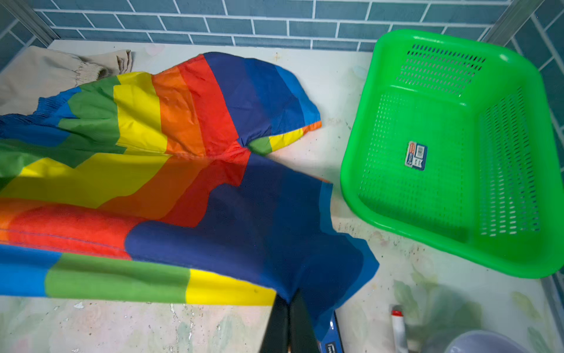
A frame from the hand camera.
* **estimated depth of the spot at pixel (377, 128) (metres):** 0.408
* **estimated depth of the spot at pixel (327, 80) (metres):** 0.468
* **estimated depth of the spot at pixel (152, 322) (metres):** 0.291
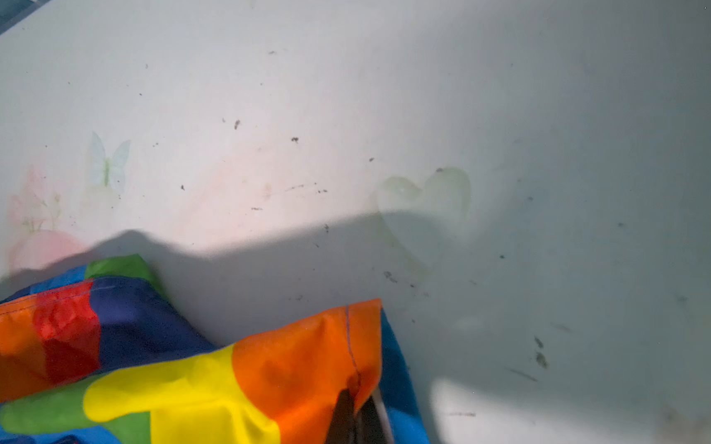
* **estimated depth of the spot at pixel (607, 104) (metres):** 0.085
* **estimated depth of the spot at pixel (320, 271) (metres):** 0.117
* **estimated depth of the spot at pixel (440, 396) (metres):** 0.098
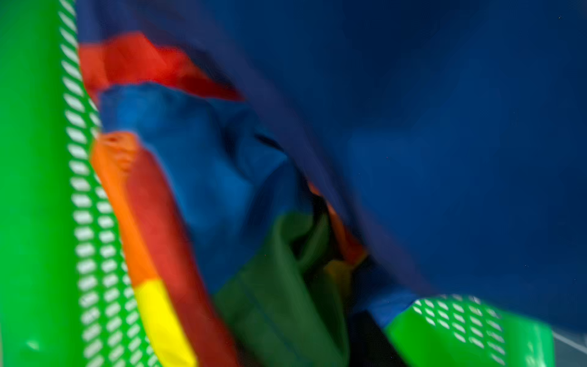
* **estimated depth of the spot at pixel (271, 300) (metres):** 0.072
* **estimated depth of the spot at pixel (345, 316) (metres):** 0.079
* **estimated depth of the spot at pixel (373, 331) (metres):** 0.067
